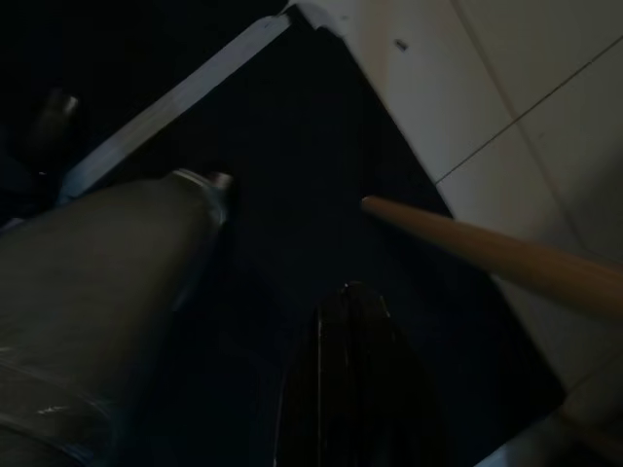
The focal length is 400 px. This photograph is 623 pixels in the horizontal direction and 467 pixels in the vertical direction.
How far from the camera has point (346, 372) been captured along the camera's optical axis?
0.073 meters

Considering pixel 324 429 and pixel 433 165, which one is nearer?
pixel 324 429

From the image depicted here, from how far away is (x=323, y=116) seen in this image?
577 mm

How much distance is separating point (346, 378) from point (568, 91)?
2.499 feet

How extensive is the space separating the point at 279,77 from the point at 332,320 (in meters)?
0.535

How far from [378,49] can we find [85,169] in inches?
18.00

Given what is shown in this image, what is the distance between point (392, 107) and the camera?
22.98 inches

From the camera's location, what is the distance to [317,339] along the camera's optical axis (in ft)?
0.267

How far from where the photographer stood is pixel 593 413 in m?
0.820

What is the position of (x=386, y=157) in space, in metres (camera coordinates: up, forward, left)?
(0.110, 0.603, -0.114)

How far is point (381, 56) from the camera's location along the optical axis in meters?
0.571

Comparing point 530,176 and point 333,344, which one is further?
point 530,176

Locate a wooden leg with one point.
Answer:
(497, 259)

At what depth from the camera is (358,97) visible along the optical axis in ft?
1.891

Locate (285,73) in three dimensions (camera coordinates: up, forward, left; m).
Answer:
(0.223, 0.561, 0.038)

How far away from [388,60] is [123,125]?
394 millimetres

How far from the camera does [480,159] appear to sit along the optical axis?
630 millimetres
